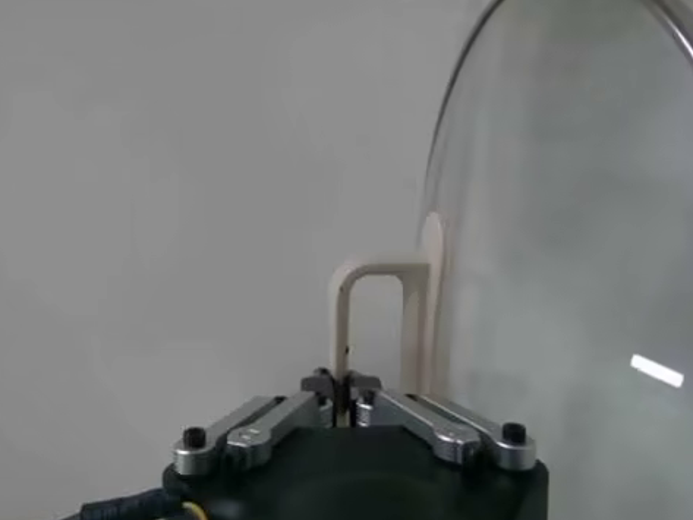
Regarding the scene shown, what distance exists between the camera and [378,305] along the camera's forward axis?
632 mm

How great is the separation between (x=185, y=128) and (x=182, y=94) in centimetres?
4.0

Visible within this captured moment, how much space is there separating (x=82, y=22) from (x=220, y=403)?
519 mm

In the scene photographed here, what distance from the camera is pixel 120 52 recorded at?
55.8 cm

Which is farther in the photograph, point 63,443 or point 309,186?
point 63,443

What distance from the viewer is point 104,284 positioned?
632mm

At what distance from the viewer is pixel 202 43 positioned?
561 millimetres

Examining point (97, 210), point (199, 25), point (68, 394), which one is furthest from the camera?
point (68, 394)

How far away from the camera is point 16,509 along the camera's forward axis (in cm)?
71.6

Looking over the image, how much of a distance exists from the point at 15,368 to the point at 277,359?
1.263ft

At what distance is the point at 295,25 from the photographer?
1.833ft

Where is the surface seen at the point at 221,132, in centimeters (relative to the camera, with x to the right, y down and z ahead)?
(-15.5, -15.7, 58.8)

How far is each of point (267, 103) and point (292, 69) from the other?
49 mm

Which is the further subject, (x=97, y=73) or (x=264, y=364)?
(x=264, y=364)

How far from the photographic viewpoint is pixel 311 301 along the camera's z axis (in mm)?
635

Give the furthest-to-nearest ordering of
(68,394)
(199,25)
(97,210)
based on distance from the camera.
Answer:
(68,394), (97,210), (199,25)

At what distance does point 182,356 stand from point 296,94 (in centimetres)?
38.4

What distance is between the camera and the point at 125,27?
1.807 feet

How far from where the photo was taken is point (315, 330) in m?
0.644

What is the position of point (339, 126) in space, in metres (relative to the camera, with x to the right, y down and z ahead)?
(-0.010, -0.160, 0.584)

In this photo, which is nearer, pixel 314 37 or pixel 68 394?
pixel 314 37

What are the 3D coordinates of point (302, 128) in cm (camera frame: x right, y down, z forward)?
(-5.5, -16.0, 58.5)

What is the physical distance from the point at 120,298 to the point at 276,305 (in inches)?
8.47
